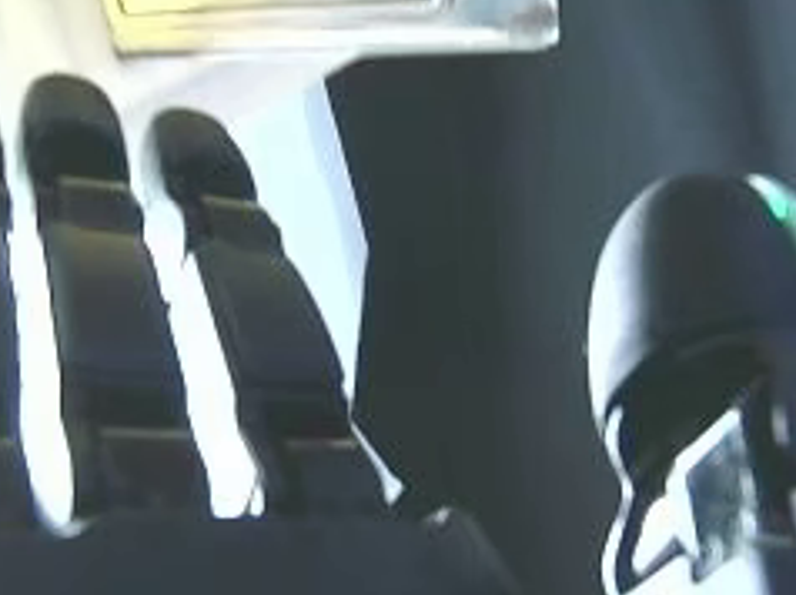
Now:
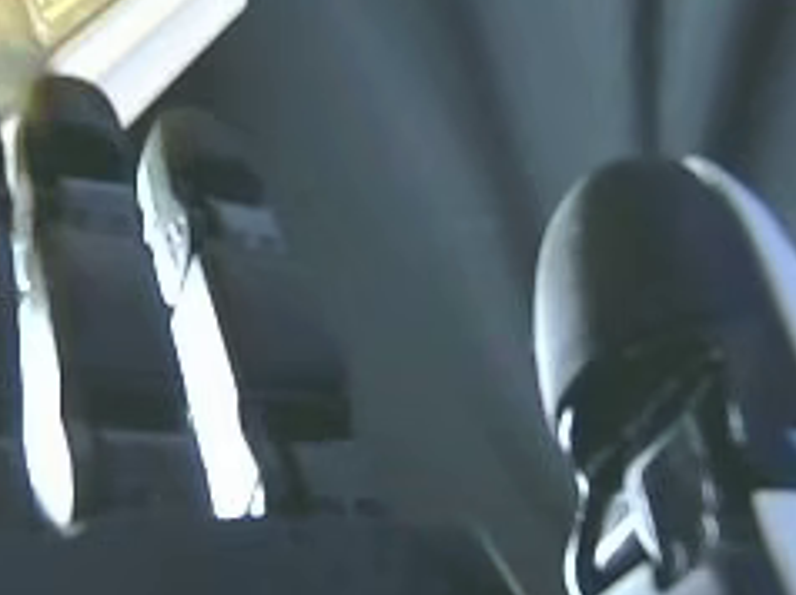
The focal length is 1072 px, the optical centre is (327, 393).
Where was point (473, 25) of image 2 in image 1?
[740, 56]
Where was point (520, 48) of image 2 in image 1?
[783, 82]
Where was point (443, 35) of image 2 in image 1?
[710, 63]
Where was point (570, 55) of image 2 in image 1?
out of view
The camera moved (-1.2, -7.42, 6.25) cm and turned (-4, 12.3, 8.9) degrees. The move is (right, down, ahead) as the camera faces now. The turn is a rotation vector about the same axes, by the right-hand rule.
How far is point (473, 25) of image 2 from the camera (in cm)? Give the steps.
In image 1: (740, 56)
Lens distortion: small
Without the rotation = (740, 56) rotated by (4, -12.3, -8.9) degrees = (440, -50)
Parallax in y = -50 − 25 = -75 px
Pixels from centre = -50 − 393 = -443 px
Depth = (focal length × move down − pixels from centre × move ahead) ÷ parallax = (1072 × (-7.42) − (-443) × 6.25) ÷ (-75) = (-7954.24 − (-2768.75)) ÷ (-75) = -5185.49 ÷ (-75) = 69.1 cm
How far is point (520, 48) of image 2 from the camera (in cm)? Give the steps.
In image 1: (783, 82)
Lens distortion: too large to triangulate
Estimated depth ≈ 68.9 cm
